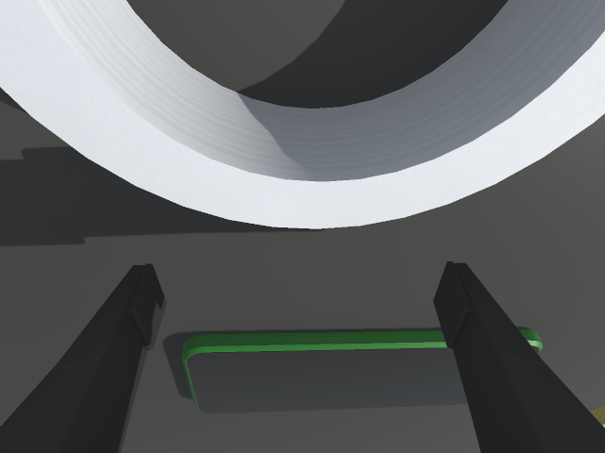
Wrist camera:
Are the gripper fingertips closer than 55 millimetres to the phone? No.
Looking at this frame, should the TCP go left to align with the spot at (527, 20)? No.
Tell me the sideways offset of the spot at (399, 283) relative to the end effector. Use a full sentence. To line the gripper up with the spot at (399, 283), it needs to move 35 millimetres right.
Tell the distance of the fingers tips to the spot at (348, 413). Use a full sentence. Right now, the spot at (348, 413) is 180 millimetres from the gripper tips.
